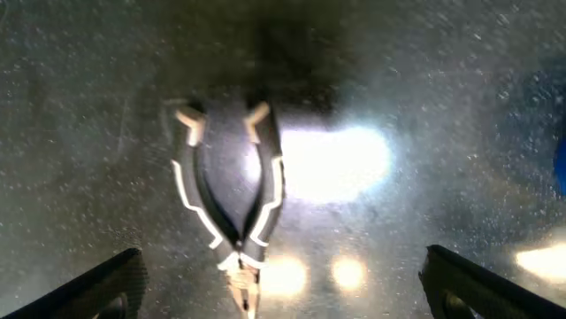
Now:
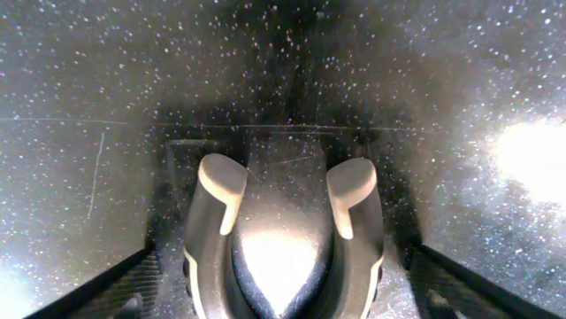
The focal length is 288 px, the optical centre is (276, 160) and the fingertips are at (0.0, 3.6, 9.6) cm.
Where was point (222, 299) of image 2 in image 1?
[194, 185]
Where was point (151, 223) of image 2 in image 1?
[155, 153]
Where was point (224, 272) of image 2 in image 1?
[194, 169]
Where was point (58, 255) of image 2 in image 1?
[102, 178]
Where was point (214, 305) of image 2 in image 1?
[191, 190]
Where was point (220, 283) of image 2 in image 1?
[192, 175]
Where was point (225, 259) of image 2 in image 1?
[195, 161]
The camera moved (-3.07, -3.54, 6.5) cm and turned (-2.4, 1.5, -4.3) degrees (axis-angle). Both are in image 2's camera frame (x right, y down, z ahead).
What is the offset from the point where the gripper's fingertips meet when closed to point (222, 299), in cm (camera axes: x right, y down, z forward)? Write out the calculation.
Match in image 1: (194, 185)
Lens distortion: small
With the camera's turn undone = (194, 185) rotated by (2.4, -1.5, 4.3) degrees = (185, 167)
Shift in y = 167 - 299 = -132 px
Pixels from centre = 167 - 160 = 7 px
Depth = (focal length · move down - pixels from centre · move ahead) / shift = (288 · (-3.54) - 7 · 6.5) / (-132) = (-1019.52 - 45.5) / (-132) = -1065.02 / (-132) = 8.1 cm
Right of the camera = (x - centre x) · depth / focal length = (222 - 276) · 8.1 / 288 = -1.5 cm
Down from the camera = (y - centre y) · depth / focal length = (299 - 160) · 8.1 / 288 = 3.9 cm
Offset = (right, down, depth) - fingertips = (-1.5, 3.9, 8.1) - (0.0, 3.6, 9.6) = (-1.5, 0.3, -1.5) cm
If I closed now, would that point be between the fingertips? yes
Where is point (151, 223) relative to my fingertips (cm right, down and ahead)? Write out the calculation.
Match in image 1: (155, 153)
Lens distortion: small
With the camera's turn undone = (155, 153) rotated by (2.4, -1.5, 4.3) degrees = (147, 131)
Shift in y = 131 - 223 = -92 px
Pixels from centre = 131 - 160 = -29 px
Depth = (focal length · move down - pixels from centre · move ahead) / shift = (288 · (-3.54) - (-29) · 6.5) / (-92) = (-1019.52 - (-188.5)) / (-92) = -831.02 / (-92) = 9.0 cm
Right of the camera = (x - centre x) · depth / focal length = (151 - 276) · 9.0 / 288 = -3.9 cm
Down from the camera = (y - centre y) · depth / focal length = (223 - 160) · 9.0 / 288 = 2.0 cm
Offset = (right, down, depth) - fingertips = (-3.9, 2.0, 9.0) - (0.0, 3.6, 9.6) = (-3.9, -1.6, -0.6) cm
If I closed now, would that point be between the fingertips? maybe
